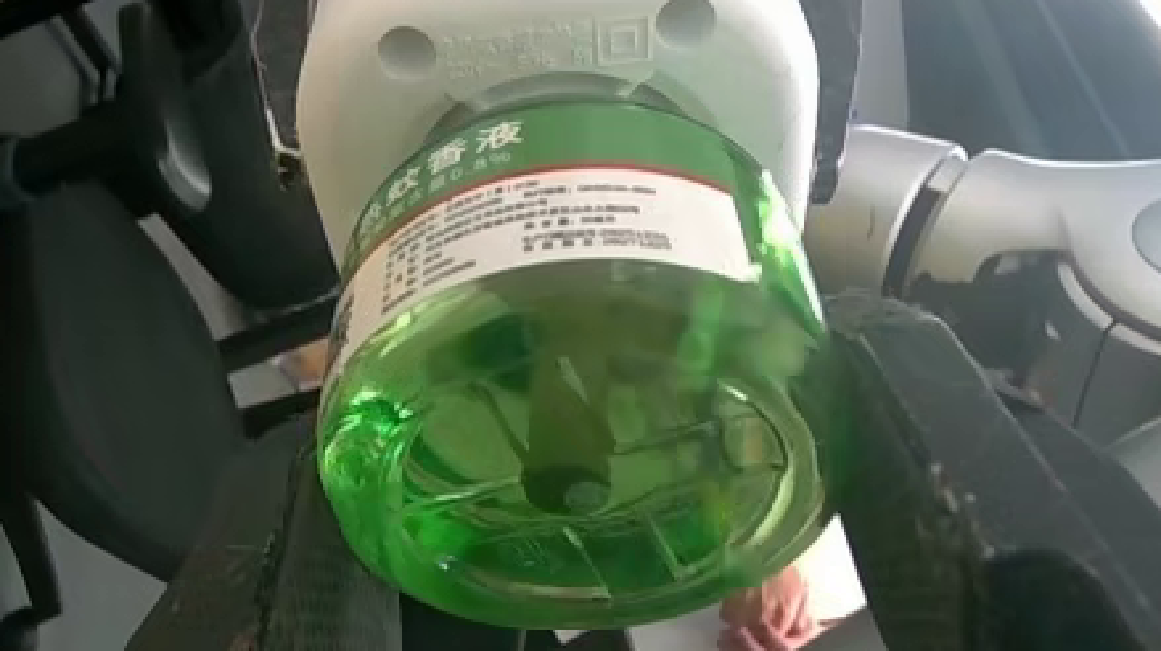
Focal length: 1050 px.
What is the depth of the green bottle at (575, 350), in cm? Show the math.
Actual size ≈ 4.6 cm
Endpoints: (575, 104), (575, 625)
Size in pixels = 625 − 104 = 521 px
Depth = focal length × actual size ÷ size in pixels = 1050 × 4.6 ÷ 521 = 9.3 cm
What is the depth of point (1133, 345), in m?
0.280
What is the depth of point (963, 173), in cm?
31.3
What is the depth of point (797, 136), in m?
0.109
